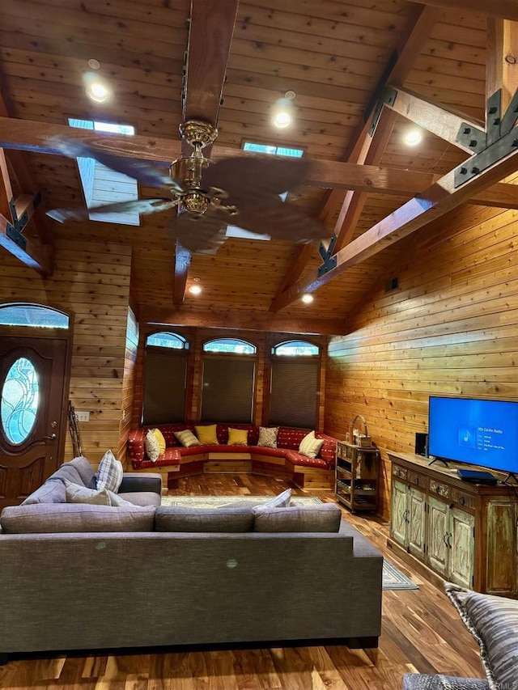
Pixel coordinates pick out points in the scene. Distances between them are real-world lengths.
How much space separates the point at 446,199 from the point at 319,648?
117 inches

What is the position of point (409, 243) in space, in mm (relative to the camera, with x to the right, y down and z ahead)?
(1956, -1318, 5570)

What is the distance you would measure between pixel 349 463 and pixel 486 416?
2899 mm

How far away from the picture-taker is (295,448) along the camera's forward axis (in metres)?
8.12

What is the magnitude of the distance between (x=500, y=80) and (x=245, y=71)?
83.2 inches

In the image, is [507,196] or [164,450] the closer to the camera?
[507,196]

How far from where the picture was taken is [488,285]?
13.0ft

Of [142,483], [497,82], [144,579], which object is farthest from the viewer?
[142,483]

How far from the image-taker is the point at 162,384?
8.12m

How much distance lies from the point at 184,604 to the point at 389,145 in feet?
14.0

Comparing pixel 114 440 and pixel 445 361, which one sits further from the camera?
pixel 114 440

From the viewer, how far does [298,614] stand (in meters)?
2.69

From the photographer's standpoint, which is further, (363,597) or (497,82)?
(363,597)

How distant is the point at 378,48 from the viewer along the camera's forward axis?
3340 mm

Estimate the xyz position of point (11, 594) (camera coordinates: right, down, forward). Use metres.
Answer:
(-1.42, 1.43, 2.46)

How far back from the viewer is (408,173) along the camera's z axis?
2.92 metres

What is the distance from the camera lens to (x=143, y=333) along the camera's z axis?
310 inches

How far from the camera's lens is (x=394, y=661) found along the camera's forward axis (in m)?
2.64

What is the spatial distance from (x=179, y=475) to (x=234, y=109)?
5660 millimetres

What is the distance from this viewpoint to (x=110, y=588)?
2539 millimetres

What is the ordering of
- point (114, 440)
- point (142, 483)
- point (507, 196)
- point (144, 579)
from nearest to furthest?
point (144, 579) → point (507, 196) → point (142, 483) → point (114, 440)

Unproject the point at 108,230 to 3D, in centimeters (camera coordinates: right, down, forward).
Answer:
(-189, -145, 539)

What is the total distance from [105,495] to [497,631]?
262 cm
